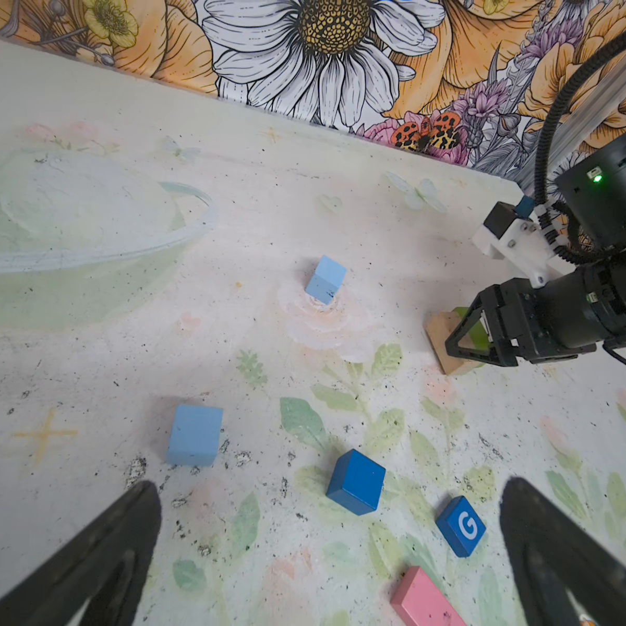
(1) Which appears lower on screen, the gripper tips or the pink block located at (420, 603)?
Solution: the pink block located at (420, 603)
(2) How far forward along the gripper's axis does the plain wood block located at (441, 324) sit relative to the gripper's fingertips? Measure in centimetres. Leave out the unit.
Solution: 27.2
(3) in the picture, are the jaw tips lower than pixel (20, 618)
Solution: no
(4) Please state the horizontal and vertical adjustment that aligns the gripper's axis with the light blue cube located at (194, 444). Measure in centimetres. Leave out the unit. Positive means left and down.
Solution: [8.7, 9.1]
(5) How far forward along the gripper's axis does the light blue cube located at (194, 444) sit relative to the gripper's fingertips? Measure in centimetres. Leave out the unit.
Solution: 10.4
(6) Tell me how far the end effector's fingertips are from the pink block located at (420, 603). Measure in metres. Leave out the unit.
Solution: 0.217
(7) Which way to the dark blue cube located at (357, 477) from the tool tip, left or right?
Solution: right
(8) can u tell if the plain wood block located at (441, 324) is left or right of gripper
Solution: right
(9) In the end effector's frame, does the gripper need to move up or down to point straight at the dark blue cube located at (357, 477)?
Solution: down
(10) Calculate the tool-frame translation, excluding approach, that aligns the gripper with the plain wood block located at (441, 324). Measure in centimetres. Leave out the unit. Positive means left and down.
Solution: [-12.3, 10.7]
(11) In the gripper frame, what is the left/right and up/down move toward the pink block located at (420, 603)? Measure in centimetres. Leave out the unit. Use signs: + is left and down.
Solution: [-6.2, 19.7]
